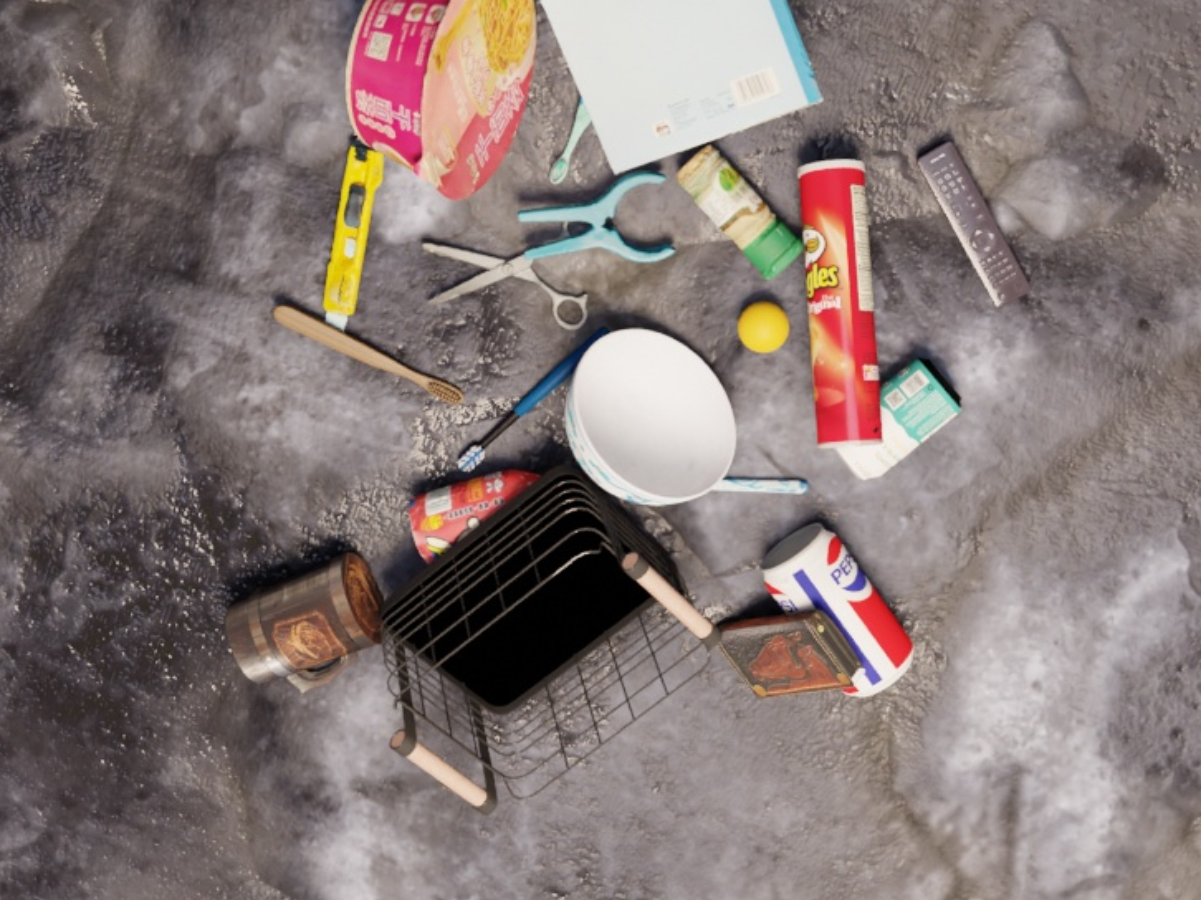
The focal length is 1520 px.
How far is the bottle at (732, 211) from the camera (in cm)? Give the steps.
Edge pixels: (689, 157), (789, 265)
Real size across the view ≈ 11.4 cm
Size in pixels = √((789 − 689)² + (265 − 157)²) = 147 px
Distance from the camera = focal length × real size / size in pixels = 1520 × 11.4 / 147 = 117.9 cm
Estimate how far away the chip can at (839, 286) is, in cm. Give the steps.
Edge pixels: (830, 158), (850, 444)
Real size across the view ≈ 21.9 cm
Size in pixels = √((850 − 830)² + (444 − 158)²) = 287 px
Distance from the camera = focal length × real size / size in pixels = 1520 × 21.9 / 287 = 116.0 cm
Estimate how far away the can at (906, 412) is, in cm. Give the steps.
Edge pixels: (843, 461), (941, 381)
Real size across the view ≈ 10.0 cm
Size in pixels = √((941 − 843)² + (461 − 381)²) = 127 px
Distance from the camera = focal length × real size / size in pixels = 1520 × 10.0 / 127 = 119.7 cm
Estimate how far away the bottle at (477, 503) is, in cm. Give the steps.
Edge pixels: (421, 557), (532, 471)
Real size across the view ≈ 11.4 cm
Size in pixels = √((532 − 421)² + (557 − 471)²) = 140 px
Distance from the camera = focal length × real size / size in pixels = 1520 × 11.4 / 140 = 123.8 cm
